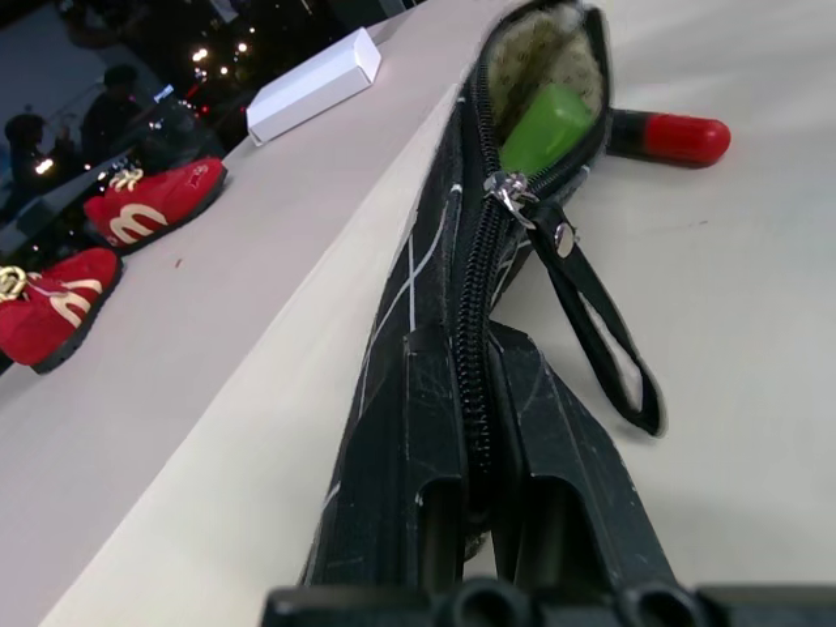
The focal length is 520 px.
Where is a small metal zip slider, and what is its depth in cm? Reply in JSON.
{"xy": [510, 188], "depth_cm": 10.3}
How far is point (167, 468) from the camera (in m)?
0.250
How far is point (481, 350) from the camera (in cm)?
7.9
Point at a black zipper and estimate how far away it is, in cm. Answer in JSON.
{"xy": [494, 221], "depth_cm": 9.7}
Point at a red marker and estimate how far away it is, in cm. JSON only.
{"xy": [681, 140], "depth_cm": 21.0}
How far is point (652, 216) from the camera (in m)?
0.203
